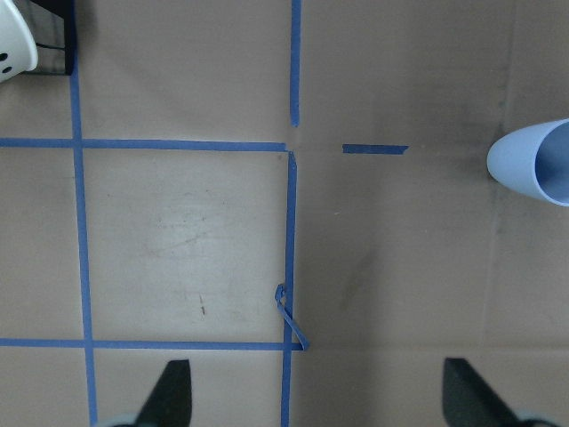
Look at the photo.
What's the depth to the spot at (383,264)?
48.4 centimetres
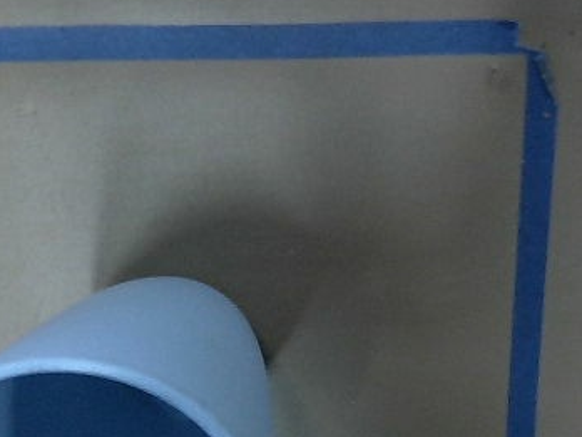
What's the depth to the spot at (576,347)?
24.7 centimetres
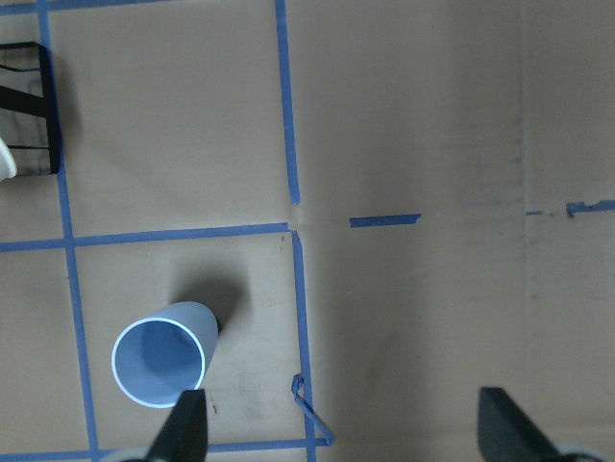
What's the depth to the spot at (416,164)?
45.2 centimetres
